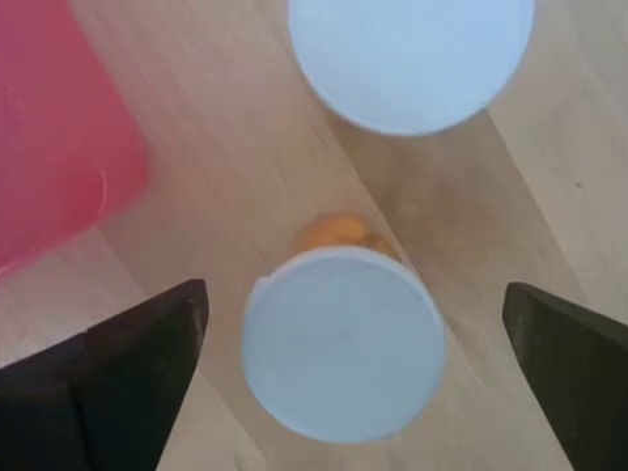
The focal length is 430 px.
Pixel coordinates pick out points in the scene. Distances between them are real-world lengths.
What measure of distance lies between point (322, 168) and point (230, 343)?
0.254ft

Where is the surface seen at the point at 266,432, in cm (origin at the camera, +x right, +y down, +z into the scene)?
(-2.0, 8.1, 17.5)

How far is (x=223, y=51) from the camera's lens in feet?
0.474

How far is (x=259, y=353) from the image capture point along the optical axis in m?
0.094

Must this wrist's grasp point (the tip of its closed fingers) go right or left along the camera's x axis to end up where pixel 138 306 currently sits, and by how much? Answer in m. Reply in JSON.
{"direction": "left", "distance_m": 0.047}

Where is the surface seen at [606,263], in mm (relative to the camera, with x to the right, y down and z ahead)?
(105, 10, 150)

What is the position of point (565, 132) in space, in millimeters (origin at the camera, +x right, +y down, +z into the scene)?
(85, -35, 141)

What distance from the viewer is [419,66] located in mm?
79

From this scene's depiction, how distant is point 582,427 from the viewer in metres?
0.086

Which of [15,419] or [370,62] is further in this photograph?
[370,62]

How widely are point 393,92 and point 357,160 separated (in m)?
0.069

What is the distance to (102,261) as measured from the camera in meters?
0.165

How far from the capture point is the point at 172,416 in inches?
3.43

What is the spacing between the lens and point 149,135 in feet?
0.501

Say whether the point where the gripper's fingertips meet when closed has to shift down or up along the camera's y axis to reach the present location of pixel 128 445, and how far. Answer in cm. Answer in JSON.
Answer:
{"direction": "down", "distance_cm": 1.7}

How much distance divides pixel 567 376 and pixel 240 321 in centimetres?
11.3

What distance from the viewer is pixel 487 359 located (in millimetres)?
161

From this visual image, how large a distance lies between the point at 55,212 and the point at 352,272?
13.0 cm

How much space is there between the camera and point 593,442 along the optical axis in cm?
7.9

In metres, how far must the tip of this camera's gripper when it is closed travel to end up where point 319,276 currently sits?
0.023

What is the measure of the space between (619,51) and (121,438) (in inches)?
6.81

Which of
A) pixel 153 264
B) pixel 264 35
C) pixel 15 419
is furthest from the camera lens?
pixel 153 264

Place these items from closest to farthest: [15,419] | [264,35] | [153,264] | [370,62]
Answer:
[15,419] < [370,62] < [264,35] < [153,264]

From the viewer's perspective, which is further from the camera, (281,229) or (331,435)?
(281,229)

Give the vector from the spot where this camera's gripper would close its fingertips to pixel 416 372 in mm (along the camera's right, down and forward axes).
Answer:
(11, 11, -17)

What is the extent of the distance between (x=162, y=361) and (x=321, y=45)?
68 mm

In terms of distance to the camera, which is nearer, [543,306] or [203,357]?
[543,306]
